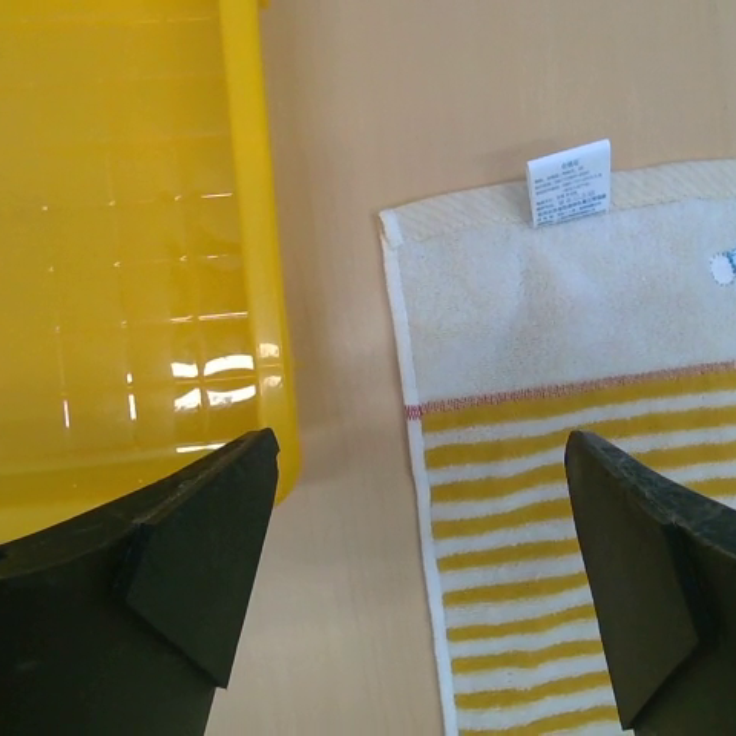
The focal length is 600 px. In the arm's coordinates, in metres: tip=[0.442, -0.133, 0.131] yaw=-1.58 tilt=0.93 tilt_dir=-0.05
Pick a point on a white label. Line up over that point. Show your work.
White label: at (569, 183)
Going straight down, the gripper lands at: (415, 424)
Error right in the picture ≈ 0.065 m
Error up in the picture ≈ 0.102 m
Picture right, in the arm's axes = (cos(yaw), sin(yaw)) = (cos(-1.58), sin(-1.58)) = (-0.009, -1.000)
Picture up, in the arm's axes = (-sin(yaw), cos(yaw)) = (1.000, -0.009)
Move = error right × picture right + error up × picture up = 0.065 × (-0.009, -1.000) + 0.102 × (1.000, -0.009) = (0.101, -0.066) m
Goal = tip + move = (0.442, -0.133) + (0.101, -0.066) = (0.543, -0.199) m
Length of the move = √(0.101² + (-0.066)²) = 0.121 m
Already lined up (within 0.02 m)? 0.121 ≥ 0.02, so no
